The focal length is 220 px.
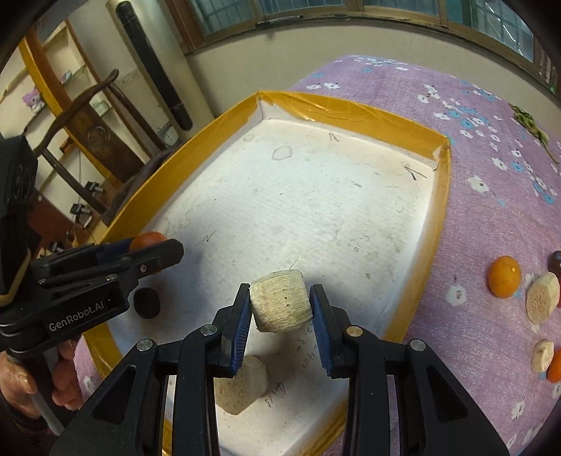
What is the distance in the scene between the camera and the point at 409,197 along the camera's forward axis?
15.8 cm

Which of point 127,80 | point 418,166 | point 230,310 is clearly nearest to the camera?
point 230,310

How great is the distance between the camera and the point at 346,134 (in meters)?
0.209

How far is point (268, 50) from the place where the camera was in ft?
3.275

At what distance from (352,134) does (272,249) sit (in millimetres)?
152

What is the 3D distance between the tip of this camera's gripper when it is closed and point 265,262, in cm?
3.3

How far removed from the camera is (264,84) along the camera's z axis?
1267 mm

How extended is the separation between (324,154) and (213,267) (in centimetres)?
14.9

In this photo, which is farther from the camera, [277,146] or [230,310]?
[277,146]

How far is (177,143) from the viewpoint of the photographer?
176.2cm

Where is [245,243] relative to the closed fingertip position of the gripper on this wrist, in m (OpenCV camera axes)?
(-0.027, -0.029, 0.039)

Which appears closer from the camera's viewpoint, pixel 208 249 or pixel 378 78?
pixel 208 249

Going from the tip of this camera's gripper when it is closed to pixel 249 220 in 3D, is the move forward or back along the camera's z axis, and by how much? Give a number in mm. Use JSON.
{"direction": "forward", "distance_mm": 49}

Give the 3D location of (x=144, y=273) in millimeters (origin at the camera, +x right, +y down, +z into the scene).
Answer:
(-84, 25, 114)

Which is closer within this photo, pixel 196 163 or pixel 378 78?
pixel 196 163

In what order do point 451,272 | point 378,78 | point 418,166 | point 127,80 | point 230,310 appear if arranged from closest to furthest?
point 230,310, point 451,272, point 418,166, point 378,78, point 127,80

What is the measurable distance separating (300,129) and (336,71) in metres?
0.246

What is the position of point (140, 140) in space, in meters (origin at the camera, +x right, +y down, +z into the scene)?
(-1.123, -0.761, 1.365)

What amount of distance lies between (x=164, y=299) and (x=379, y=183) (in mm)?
209

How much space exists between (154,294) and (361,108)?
25.3 centimetres

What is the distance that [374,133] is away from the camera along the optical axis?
0.187 metres

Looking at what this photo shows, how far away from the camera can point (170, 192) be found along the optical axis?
0.202 metres

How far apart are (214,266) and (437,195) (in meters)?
0.185

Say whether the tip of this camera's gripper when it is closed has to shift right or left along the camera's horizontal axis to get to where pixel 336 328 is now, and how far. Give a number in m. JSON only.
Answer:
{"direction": "right", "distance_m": 0.023}

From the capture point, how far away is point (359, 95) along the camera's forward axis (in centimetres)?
26.4

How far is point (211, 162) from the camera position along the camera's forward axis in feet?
0.752

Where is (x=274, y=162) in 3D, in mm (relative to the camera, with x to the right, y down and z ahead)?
(-4, -72, 209)
